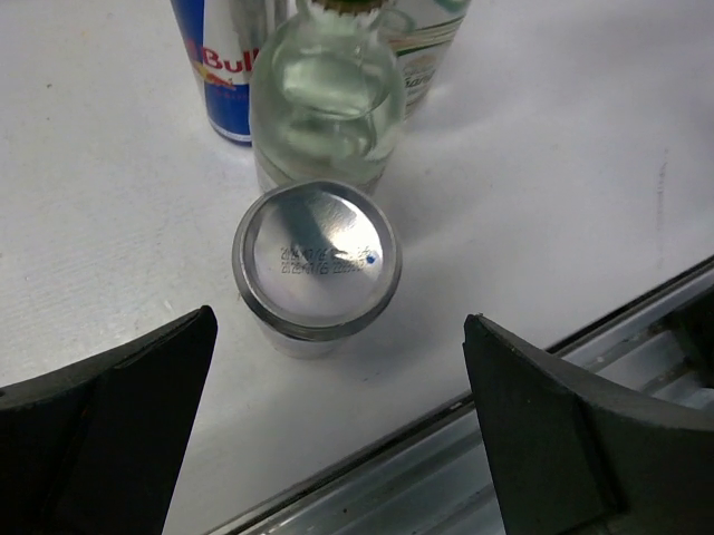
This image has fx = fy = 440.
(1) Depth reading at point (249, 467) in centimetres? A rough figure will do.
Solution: 23
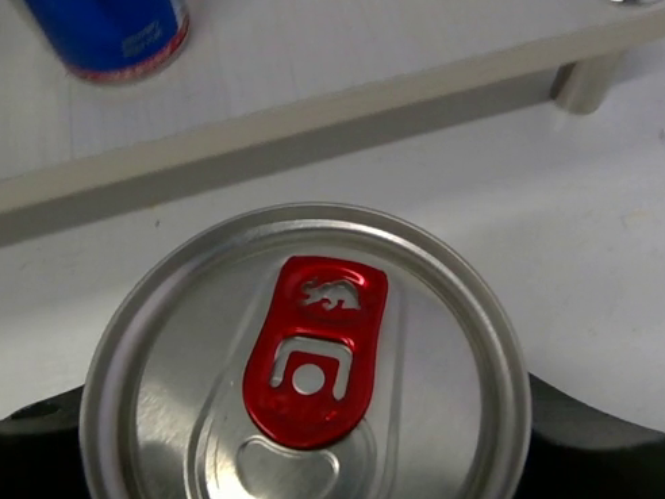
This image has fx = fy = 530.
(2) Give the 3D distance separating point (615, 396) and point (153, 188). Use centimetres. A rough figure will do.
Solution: 22
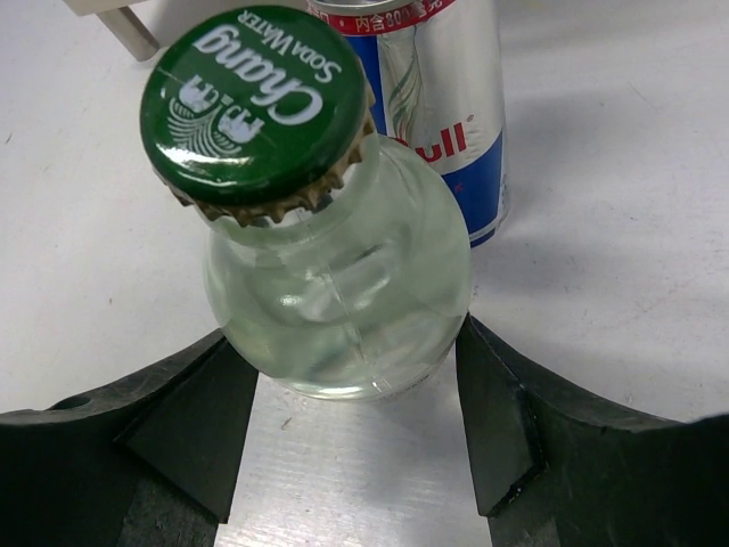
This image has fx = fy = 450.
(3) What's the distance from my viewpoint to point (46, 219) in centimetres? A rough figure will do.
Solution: 33
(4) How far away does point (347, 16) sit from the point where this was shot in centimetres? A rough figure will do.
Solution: 11
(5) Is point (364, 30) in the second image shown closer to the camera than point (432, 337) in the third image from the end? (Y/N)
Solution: Y
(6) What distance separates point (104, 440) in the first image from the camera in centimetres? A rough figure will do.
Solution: 9
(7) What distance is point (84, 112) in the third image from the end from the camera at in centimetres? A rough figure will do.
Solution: 27
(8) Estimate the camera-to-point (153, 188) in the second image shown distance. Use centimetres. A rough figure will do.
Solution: 25
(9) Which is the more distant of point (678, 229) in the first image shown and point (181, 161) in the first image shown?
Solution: point (678, 229) in the first image shown
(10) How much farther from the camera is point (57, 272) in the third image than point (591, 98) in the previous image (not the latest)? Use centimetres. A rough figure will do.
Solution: 7
